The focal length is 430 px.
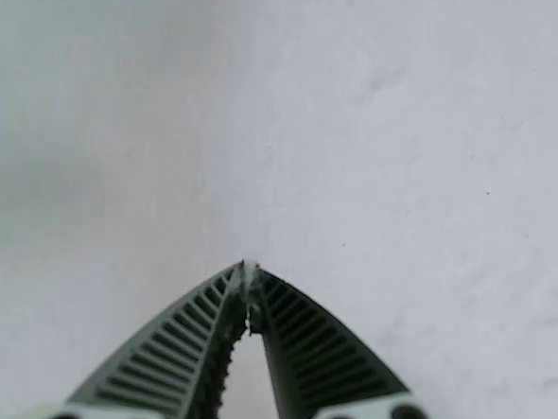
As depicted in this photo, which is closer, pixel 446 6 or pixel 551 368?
pixel 446 6

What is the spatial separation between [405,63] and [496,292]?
120 mm

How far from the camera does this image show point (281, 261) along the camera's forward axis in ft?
0.687

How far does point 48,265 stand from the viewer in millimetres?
206

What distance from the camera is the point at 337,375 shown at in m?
0.088

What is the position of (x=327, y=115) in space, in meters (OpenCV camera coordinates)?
(0.022, -0.043, 0.195)

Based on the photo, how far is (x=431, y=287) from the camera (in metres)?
0.214

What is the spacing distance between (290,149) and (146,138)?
0.067 metres

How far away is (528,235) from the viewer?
0.210 metres

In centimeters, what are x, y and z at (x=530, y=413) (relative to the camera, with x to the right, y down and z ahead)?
(13.3, 10.9, 23.1)

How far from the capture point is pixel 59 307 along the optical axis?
21.1 centimetres

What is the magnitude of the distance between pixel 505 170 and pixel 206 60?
0.482 ft

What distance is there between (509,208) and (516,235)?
0.014 m

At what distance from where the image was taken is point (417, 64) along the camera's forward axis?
0.626ft

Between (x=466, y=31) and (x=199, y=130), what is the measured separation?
126 millimetres

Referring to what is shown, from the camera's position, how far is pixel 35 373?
0.216m

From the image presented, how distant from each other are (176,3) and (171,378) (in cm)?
15.8

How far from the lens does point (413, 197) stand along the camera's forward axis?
0.671 feet

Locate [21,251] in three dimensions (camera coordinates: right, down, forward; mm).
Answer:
(-124, 20, 204)

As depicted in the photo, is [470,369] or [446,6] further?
[470,369]
